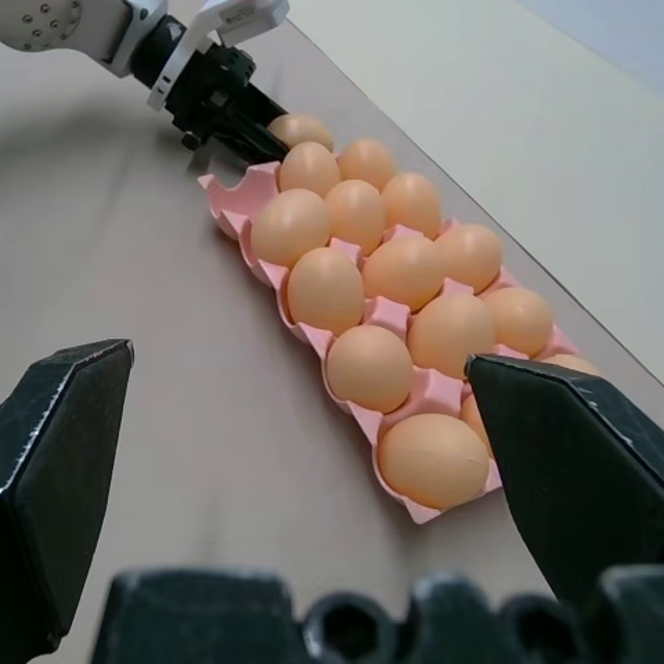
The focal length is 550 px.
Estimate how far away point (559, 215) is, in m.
0.413
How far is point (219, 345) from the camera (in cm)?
28.3
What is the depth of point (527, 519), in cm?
8.2
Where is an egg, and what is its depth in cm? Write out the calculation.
Location: (432, 459)
Edge pixels: (381, 442), (486, 477)
Apparent size = sqrt((486 - 381)^2 + (477 - 442)^2) = 111 px
Physical size: about 4.3 cm
Distance from the camera = focal length * physical size / apparent size = 550 * 4.3 / 111 = 21.3 cm
